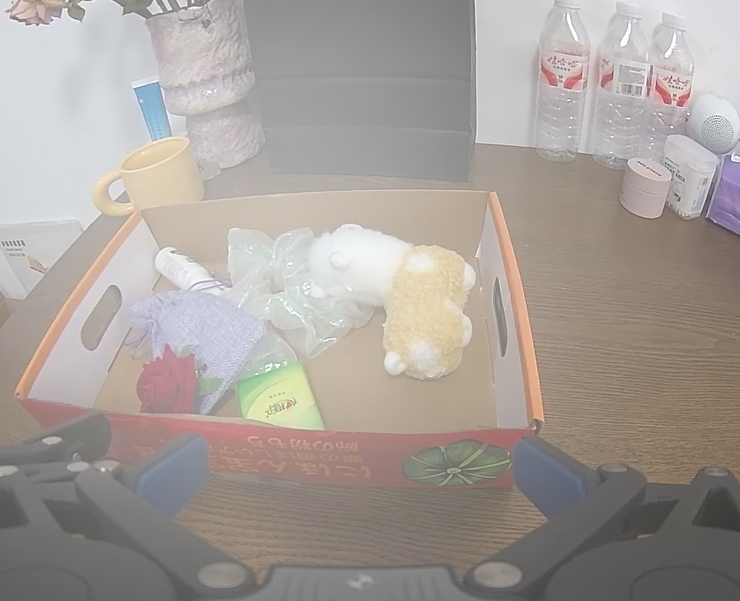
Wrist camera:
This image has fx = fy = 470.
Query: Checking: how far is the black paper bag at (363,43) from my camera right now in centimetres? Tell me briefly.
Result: The camera is 45 centimetres from the black paper bag at (363,43).
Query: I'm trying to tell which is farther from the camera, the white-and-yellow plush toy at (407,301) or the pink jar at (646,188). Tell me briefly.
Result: The pink jar sits farther back.
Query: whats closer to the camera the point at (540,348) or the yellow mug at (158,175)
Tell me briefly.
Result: The point at (540,348) is closer to the camera.
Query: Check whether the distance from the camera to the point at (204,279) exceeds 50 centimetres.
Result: no
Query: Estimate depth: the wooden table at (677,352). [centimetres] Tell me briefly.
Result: Its depth is about 32 centimetres.
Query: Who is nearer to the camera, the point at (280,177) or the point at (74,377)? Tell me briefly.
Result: The closer one is the point at (74,377).
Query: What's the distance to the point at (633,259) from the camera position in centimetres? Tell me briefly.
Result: Approximately 41 centimetres.
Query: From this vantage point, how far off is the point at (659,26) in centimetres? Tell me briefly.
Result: 43 centimetres or so.
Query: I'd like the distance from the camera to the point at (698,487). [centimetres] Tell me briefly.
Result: 7 centimetres or so.
